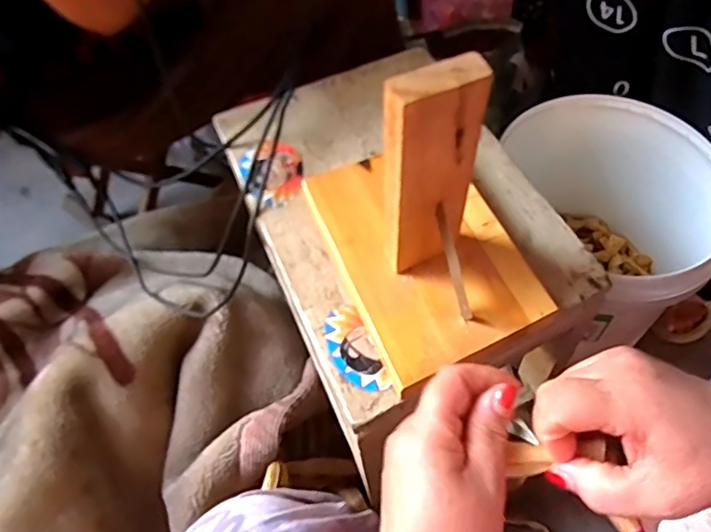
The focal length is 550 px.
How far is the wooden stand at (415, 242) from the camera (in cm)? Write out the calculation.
Opposite edges: (386, 79), (502, 340)
True size ~ 20.4 cm
Apparent size = sqrt((502 - 386)**2 + (340 - 79)**2) = 286 px
Distance from the camera = focal length * true size / apparent size = 550 * 20.4 / 286 = 39.2 cm
